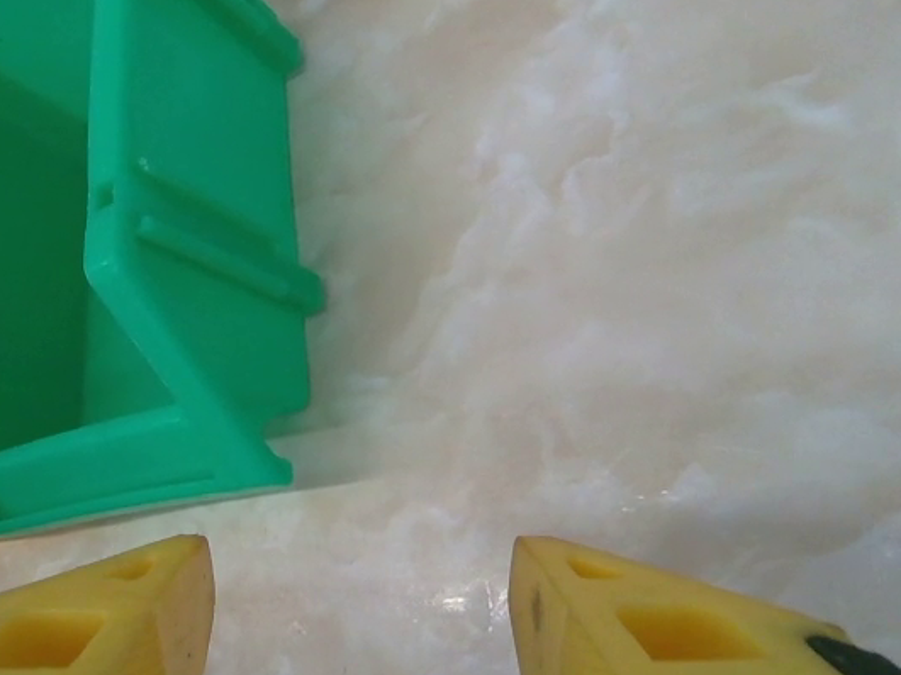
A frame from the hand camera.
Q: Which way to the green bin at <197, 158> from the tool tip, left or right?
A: left
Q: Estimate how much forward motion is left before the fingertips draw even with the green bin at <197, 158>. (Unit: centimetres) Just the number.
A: 10.0
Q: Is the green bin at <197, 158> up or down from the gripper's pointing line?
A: up
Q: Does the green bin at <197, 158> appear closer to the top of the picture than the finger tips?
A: yes
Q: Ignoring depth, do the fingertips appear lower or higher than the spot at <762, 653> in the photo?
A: higher
